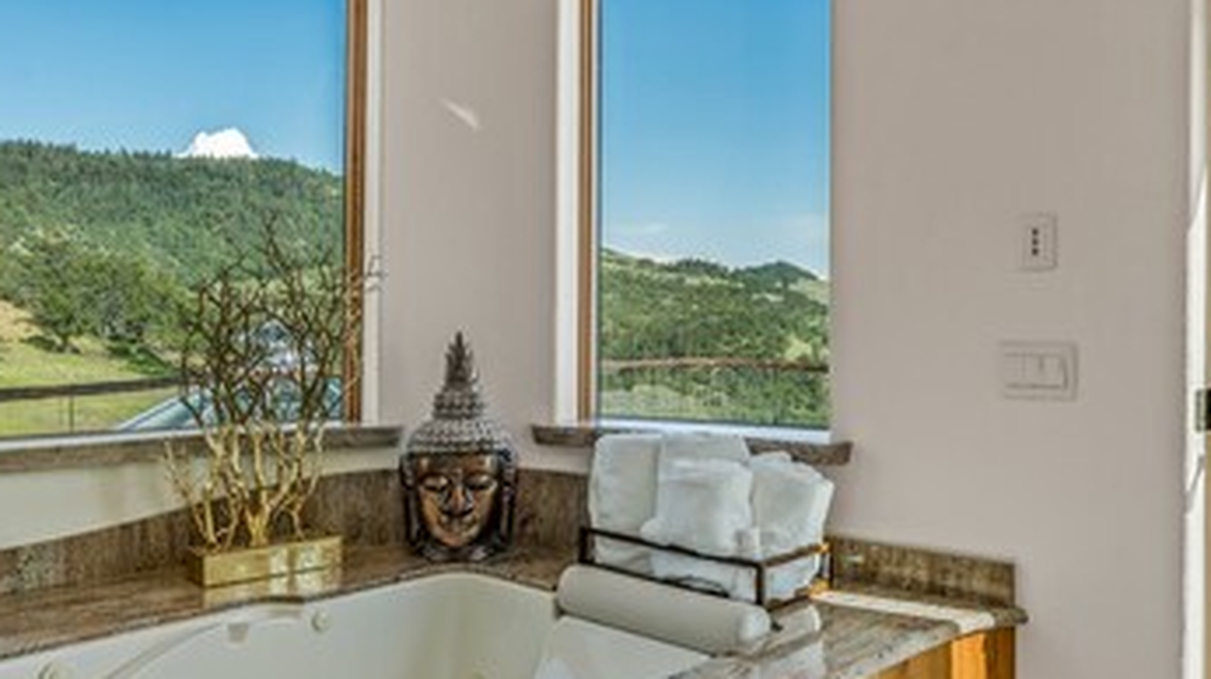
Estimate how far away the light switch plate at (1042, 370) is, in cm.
222.1
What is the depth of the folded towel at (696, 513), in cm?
222.7
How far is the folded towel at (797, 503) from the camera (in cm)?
224.3
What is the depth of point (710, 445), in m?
2.392
